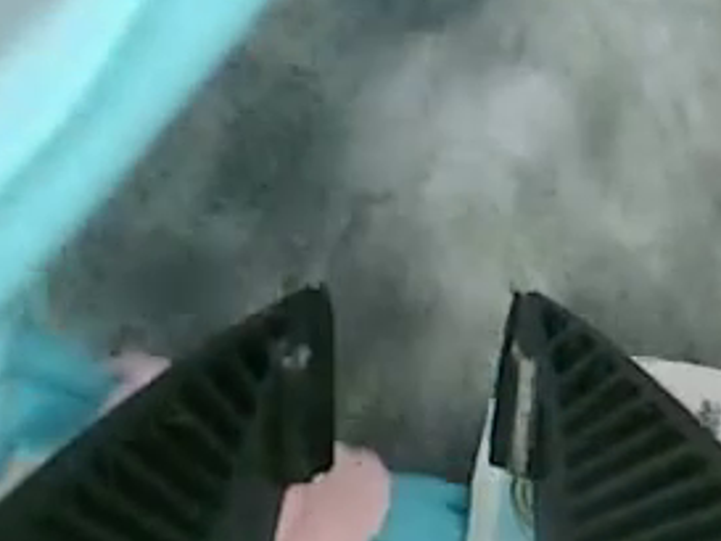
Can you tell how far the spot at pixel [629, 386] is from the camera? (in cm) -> about 11.4 cm
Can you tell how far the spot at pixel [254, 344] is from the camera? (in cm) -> about 11.8 cm
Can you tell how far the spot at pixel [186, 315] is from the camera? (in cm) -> about 13.4 cm
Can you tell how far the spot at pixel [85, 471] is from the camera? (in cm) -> about 10.1 cm
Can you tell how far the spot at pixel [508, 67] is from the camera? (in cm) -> about 14.2 cm
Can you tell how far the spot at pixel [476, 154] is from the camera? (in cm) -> about 14.1 cm
